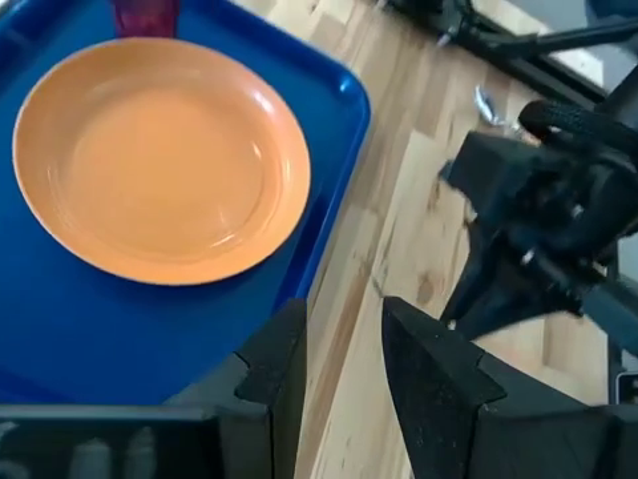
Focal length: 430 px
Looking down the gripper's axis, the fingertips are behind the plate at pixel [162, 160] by 309 millimeters.
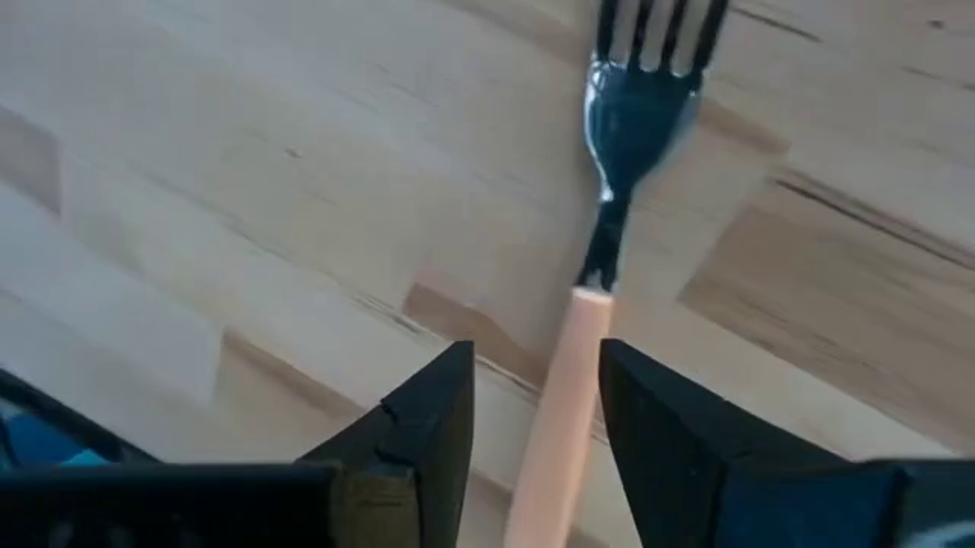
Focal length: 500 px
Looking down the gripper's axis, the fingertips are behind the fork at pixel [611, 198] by 19 millimeters.
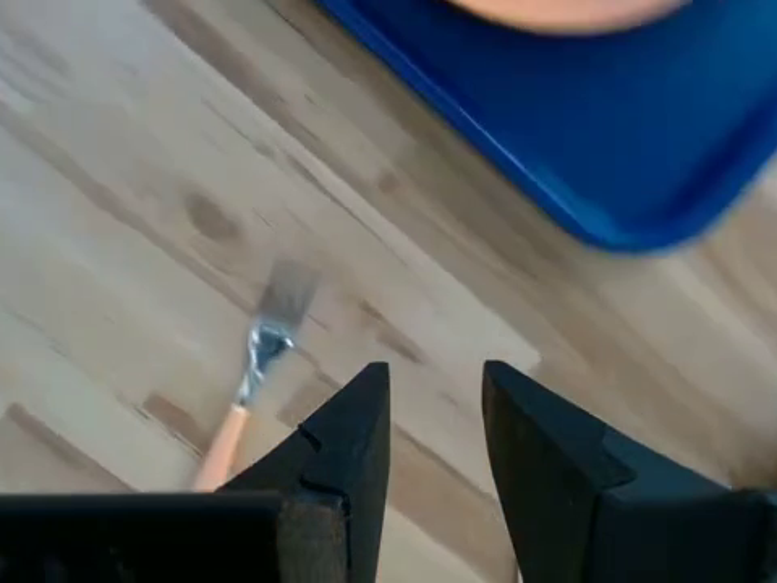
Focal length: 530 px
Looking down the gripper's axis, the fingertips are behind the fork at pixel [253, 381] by 176 millimeters.
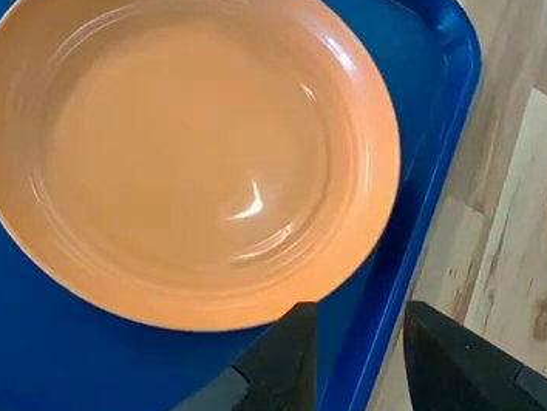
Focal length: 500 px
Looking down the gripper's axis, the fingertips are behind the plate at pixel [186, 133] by 230 millimeters.
